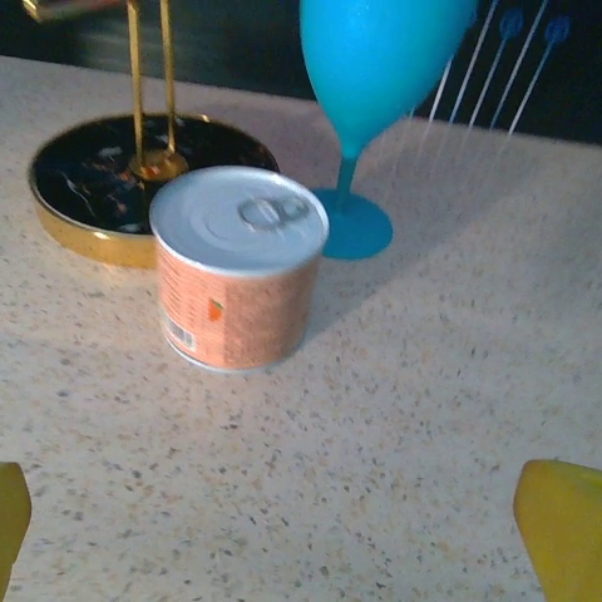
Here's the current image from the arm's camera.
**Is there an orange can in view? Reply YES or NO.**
YES

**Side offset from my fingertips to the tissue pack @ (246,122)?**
not in this picture

